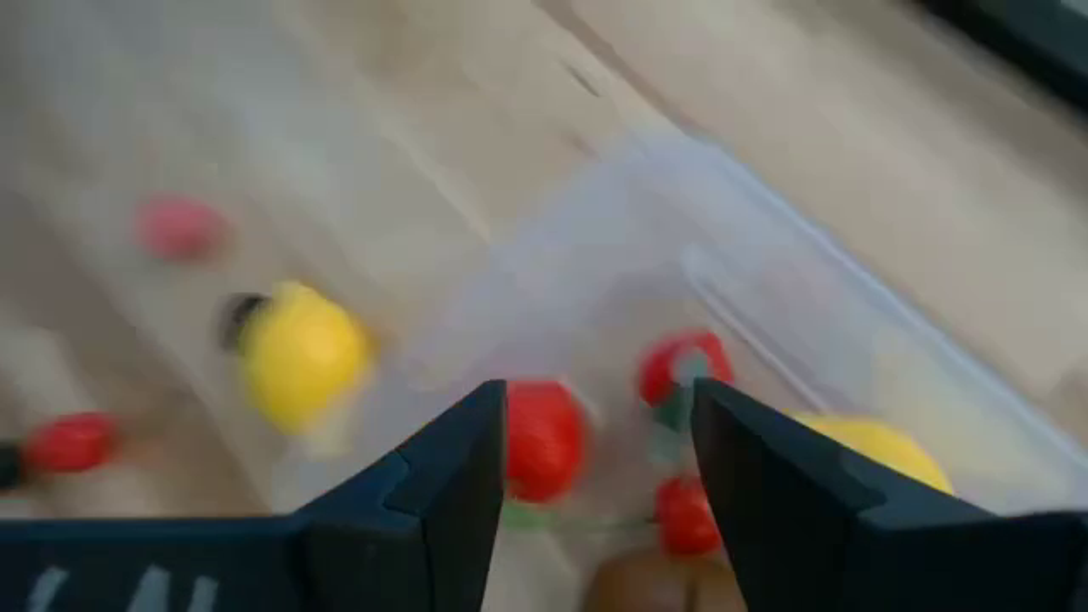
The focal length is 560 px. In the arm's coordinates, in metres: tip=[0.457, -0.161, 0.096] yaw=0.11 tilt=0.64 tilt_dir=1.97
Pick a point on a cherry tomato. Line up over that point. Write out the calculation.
Cherry tomato: pixel (546, 419)
Going straight down, the gripper lands at: (638, 422)
Gap right in the image: about -0.026 m
Gap up in the image: about 0.000 m
Image right, in the arm's axes = (cos(yaw), sin(yaw)) = (cos(0.11), sin(0.11)) = (0.994, 0.110)
Image up, in the arm's axes = (-sin(yaw), cos(yaw)) = (-0.110, 0.994)
Move = gap right * image right + gap up * image up = -0.026 * (0.994, 0.110) + 0.000 * (-0.110, 0.994) = (-0.026, -0.003) m
Goal = tip + move = (0.457, -0.161) + (-0.026, -0.003) = (0.431, -0.164) m
Length of the move = sqrt((-0.026)^2 + (-0.003)^2) = 0.026 m
Already lined up (within 0.02 m)? 0.026 >= 0.02, so no
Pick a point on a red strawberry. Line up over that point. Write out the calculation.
Red strawberry: pixel (658, 368)
Going straight down, the gripper lands at: (638, 422)
Gap right in the image: about 0.008 m
Gap up in the image: about 0.017 m
Image right, in the arm's axes = (cos(yaw), sin(yaw)) = (cos(0.11), sin(0.11)) = (0.994, 0.110)
Image up, in the arm's axes = (-sin(yaw), cos(yaw)) = (-0.110, 0.994)
Move = gap right * image right + gap up * image up = 0.008 * (0.994, 0.110) + 0.017 * (-0.110, 0.994) = (0.006, 0.018) m
Goal = tip + move = (0.457, -0.161) + (0.006, 0.018) = (0.463, -0.143) m
Length of the move = sqrt(0.006^2 + 0.018^2) = 0.019 m
Already lined up (within 0.02 m)? 0.019 < 0.02, so yes
